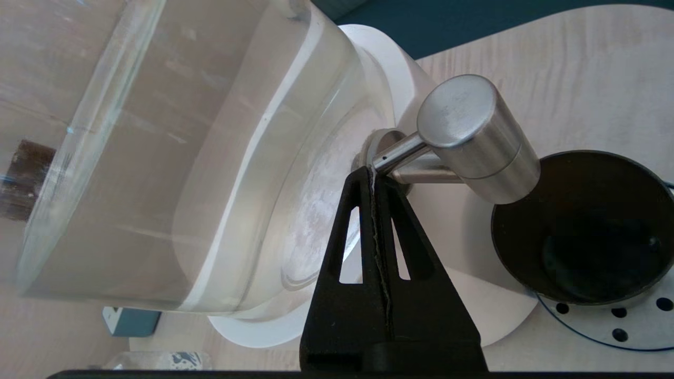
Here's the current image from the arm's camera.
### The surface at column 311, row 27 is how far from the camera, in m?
I'd estimate 0.147 m.

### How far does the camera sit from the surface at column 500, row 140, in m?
Somewhere near 0.093 m.

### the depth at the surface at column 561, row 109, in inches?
Estimated at 13.2 in.

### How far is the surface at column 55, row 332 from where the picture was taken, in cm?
Maybe 90.6 cm.

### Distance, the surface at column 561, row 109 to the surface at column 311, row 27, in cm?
approx 30.0 cm

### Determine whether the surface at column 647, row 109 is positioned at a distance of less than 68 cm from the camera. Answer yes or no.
Yes.

